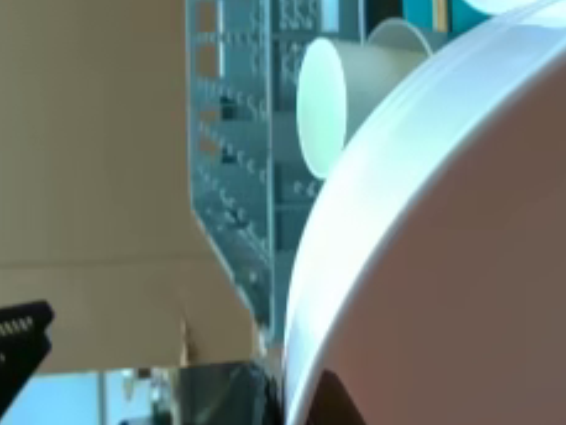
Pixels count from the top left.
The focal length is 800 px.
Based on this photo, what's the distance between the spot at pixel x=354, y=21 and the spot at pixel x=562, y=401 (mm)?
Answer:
440
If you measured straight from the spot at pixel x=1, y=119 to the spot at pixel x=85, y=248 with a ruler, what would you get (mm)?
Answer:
206
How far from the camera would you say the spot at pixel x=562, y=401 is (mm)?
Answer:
125
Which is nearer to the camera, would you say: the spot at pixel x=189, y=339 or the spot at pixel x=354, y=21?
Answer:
spot at pixel x=354, y=21
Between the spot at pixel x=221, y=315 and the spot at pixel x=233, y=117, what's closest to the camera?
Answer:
spot at pixel x=233, y=117
